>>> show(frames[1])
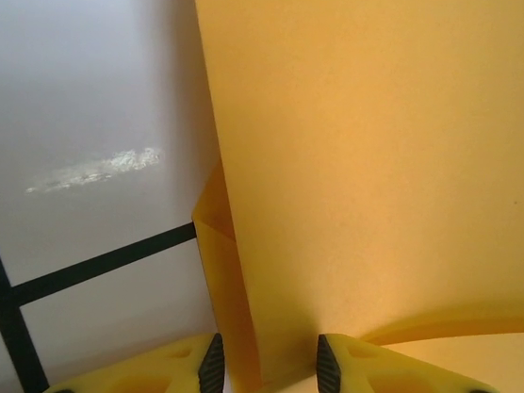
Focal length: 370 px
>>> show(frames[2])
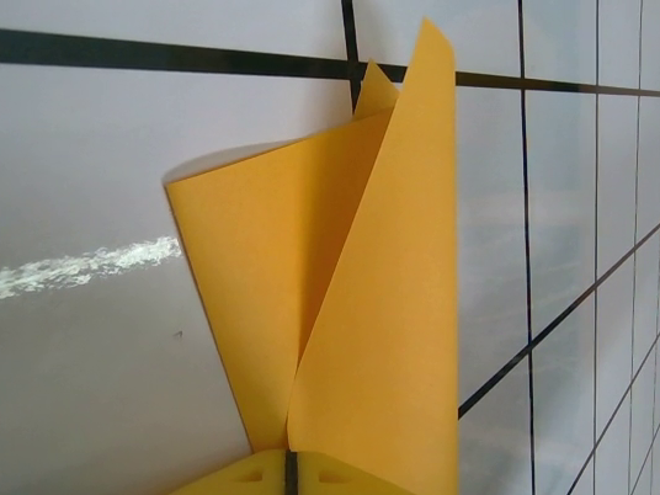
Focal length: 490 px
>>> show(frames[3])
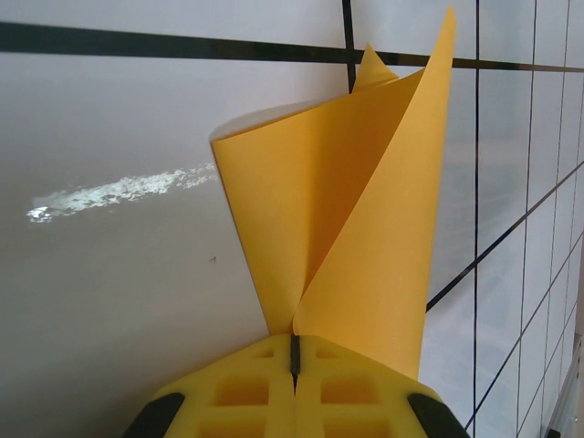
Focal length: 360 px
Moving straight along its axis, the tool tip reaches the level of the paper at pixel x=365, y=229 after three centimetres.
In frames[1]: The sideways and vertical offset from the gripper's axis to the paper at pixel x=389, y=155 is three centimetres right and four centimetres up.
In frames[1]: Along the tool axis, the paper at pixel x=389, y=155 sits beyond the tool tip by three centimetres.
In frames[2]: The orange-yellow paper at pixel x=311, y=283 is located four centimetres from the end effector's fingertips.
